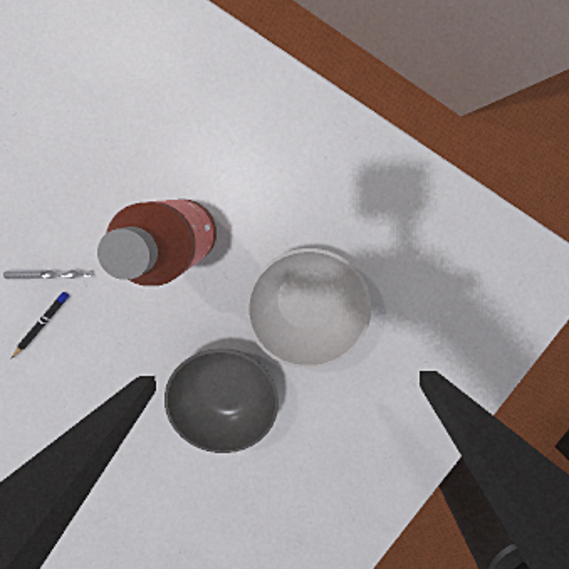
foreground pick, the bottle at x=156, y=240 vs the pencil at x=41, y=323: the bottle
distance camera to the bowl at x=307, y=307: 34 centimetres
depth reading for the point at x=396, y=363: 36 centimetres
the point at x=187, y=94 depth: 30 centimetres
